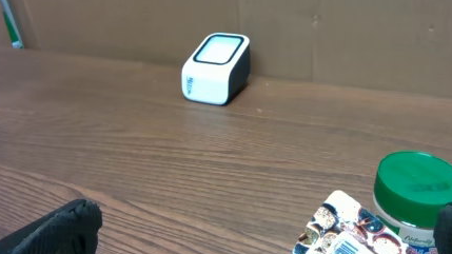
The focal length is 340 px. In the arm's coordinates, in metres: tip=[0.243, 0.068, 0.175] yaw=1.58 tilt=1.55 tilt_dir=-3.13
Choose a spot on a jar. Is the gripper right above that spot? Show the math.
Jar: at (419, 192)
Spot straight below the gripper: below the picture
Offset right in the picture ≈ 0.105 m
Offset up in the picture ≈ 0.128 m
Picture right, in the arm's axes = (cos(yaw), sin(yaw)) = (cos(1.58), sin(1.58)) = (-0.009, 1.000)
Picture up, in the arm's axes = (-sin(yaw), cos(yaw)) = (-1.000, -0.009)
Move = offset right × picture right + offset up × picture up = 0.105 × (-0.009, 1.000) + 0.128 × (-1.000, -0.009) = (-0.129, 0.104) m
Goal = tip + move = (0.243, 0.068) + (-0.129, 0.104) = (0.114, 0.172) m
Length of the move = √((-0.129)² + 0.104²) = 0.166 m
Lined up (within 0.02 m)? 0.166 ≥ 0.02, so no
